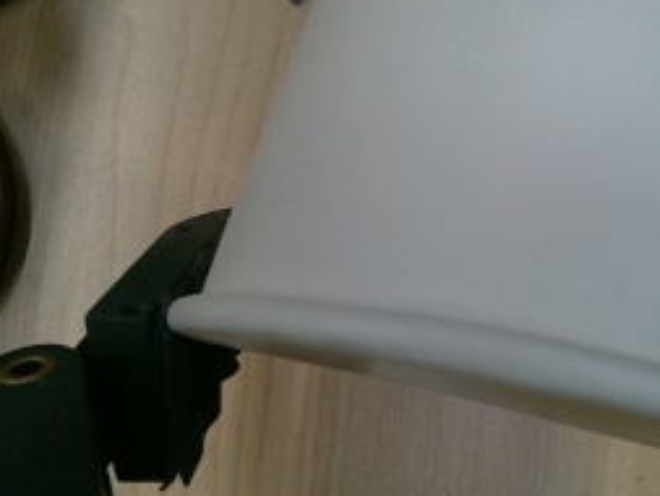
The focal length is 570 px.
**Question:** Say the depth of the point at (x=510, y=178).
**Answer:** 0.059 m.

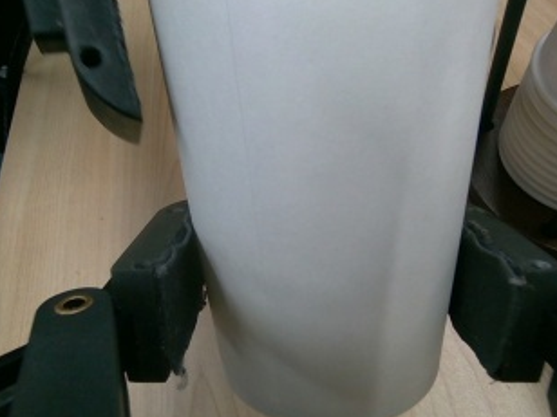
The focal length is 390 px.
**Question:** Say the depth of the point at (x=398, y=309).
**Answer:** 0.073 m.

